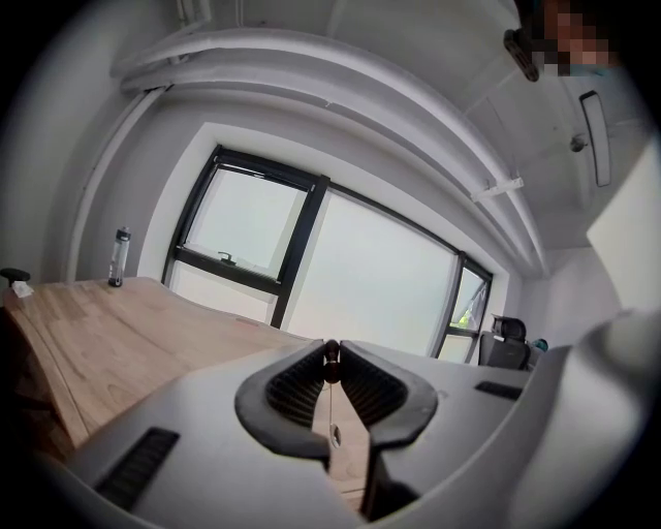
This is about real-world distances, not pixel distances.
The distance of pixel (x=316, y=287) from pixel (x=354, y=320) is about 43 cm.
The camera sees pixel (x=379, y=198) at a depth of 119 cm.
In camera coordinates, pixel (x=350, y=283) has a depth of 124 cm.
